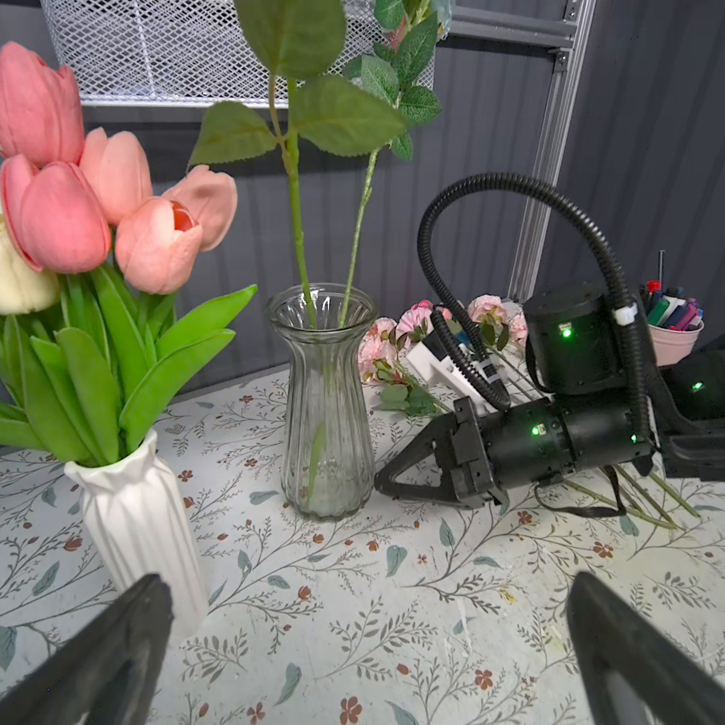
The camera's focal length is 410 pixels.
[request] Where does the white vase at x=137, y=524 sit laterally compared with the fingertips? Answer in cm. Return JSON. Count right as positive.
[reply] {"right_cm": -14}
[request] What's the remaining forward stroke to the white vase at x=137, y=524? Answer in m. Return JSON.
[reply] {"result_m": 0.12}
